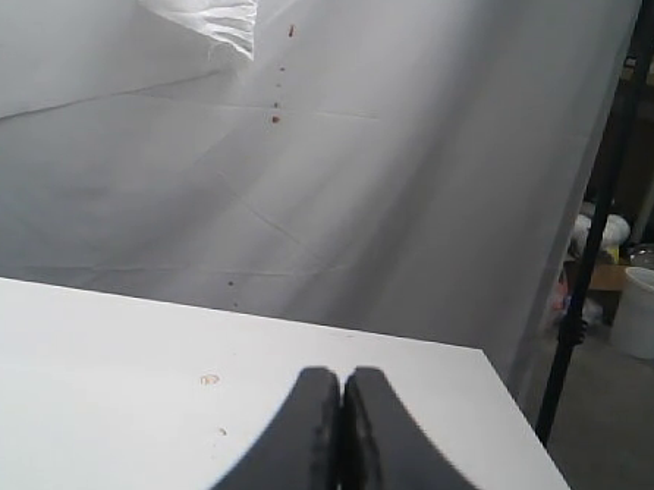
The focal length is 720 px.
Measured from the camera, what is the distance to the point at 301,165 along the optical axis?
101.7cm

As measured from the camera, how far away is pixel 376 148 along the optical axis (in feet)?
3.34

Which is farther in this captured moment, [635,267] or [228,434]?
[635,267]

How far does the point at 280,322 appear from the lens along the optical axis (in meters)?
0.71

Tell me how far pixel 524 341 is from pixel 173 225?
0.57m

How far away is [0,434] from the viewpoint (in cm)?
46.1

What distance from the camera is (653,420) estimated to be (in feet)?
6.67

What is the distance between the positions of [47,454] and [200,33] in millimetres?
556

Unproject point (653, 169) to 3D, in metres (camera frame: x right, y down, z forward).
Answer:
(1.310, -0.303, 2.918)

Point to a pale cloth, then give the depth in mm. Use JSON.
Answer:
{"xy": [348, 125], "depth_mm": 1002}

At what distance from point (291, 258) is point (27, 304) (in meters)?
0.49

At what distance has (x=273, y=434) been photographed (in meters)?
0.09

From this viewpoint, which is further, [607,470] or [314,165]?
[607,470]

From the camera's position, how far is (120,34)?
90.2cm

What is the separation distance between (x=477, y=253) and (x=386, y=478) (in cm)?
102.5

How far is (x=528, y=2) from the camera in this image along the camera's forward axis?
37.74 inches

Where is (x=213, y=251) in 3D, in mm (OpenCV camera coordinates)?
(-163, 10, 1039)
